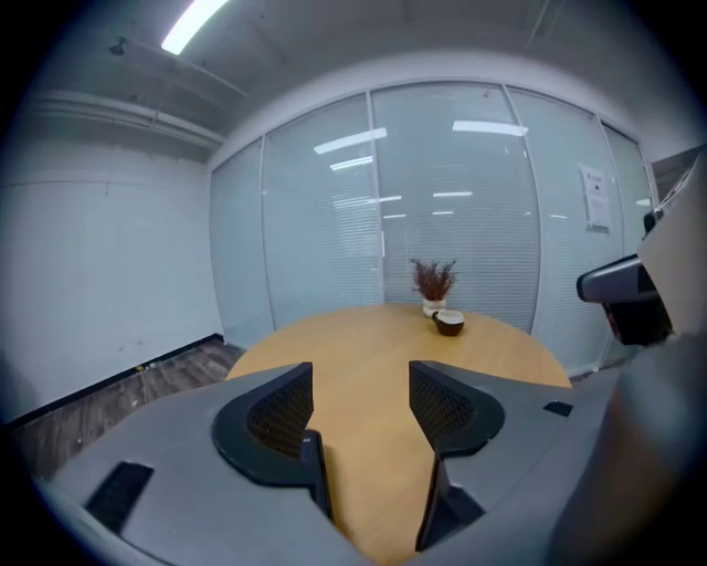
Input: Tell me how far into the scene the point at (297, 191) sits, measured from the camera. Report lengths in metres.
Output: about 1.175 m
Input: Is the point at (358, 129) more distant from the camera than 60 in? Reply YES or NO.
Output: NO
